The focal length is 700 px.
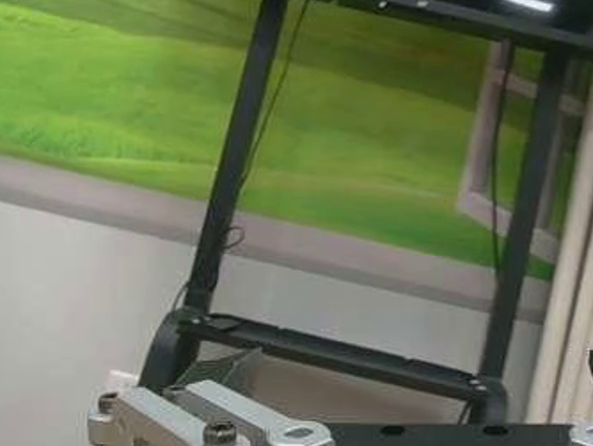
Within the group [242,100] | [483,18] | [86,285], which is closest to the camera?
[483,18]

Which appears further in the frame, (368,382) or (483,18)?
(368,382)

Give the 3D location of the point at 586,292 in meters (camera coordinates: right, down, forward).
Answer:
(0.494, 0.119, 1.133)

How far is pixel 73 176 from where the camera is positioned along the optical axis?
136.9 cm

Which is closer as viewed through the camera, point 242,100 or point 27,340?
point 242,100

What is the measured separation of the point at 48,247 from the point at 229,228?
0.375m

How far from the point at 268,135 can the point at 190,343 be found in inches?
16.21

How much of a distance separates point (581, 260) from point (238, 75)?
723 millimetres

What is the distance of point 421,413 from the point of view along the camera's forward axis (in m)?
1.273

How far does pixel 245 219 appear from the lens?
133.4cm

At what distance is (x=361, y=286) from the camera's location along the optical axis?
130.7 centimetres

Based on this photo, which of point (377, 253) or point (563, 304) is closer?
point (563, 304)

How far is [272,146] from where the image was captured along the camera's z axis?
133.6 cm

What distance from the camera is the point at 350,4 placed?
1144 mm

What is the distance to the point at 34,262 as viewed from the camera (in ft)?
4.488

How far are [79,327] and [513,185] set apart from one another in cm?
85.7

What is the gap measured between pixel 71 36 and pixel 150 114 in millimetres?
215

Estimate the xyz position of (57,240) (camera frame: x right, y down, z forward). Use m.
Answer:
(-0.439, 0.032, 1.366)

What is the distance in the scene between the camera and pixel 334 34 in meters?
1.338

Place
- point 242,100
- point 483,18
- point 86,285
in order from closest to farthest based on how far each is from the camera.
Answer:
point 483,18 → point 242,100 → point 86,285

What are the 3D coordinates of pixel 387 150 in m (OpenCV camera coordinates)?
(0.176, -0.139, 1.317)

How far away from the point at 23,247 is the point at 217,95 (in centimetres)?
45.8

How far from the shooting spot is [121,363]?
134.3 centimetres
